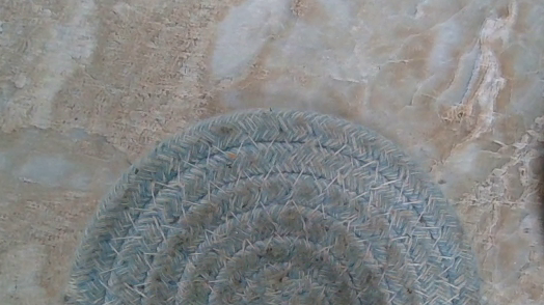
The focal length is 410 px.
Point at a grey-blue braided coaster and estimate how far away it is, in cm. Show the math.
Pixel: (286, 228)
Edge pixels: (71, 282), (479, 282)
Span in pixels = 479 - 71 = 408 px
Physical span ≈ 10.4 cm
Distance from the camera = focal length * physical span / span in pixels = 410 * 10.4 / 408 = 10.5 cm
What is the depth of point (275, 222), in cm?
10.0
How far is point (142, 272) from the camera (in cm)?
9.9
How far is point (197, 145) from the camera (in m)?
0.10
